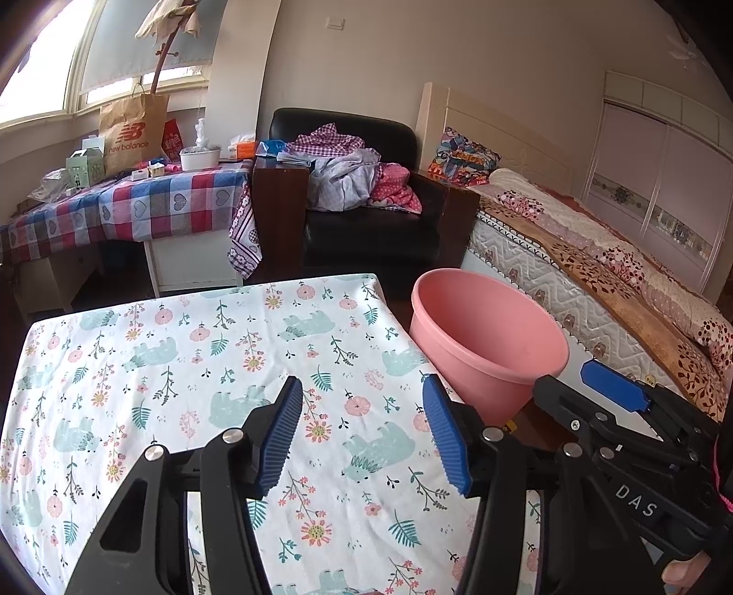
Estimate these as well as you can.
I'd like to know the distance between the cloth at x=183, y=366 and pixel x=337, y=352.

0.16 m

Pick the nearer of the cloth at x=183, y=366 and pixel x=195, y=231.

the cloth at x=183, y=366

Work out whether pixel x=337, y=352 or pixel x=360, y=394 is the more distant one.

pixel x=337, y=352

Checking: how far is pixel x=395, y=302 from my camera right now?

1.22 m

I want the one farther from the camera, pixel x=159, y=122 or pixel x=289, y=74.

pixel x=289, y=74

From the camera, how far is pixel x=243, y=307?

0.31 m

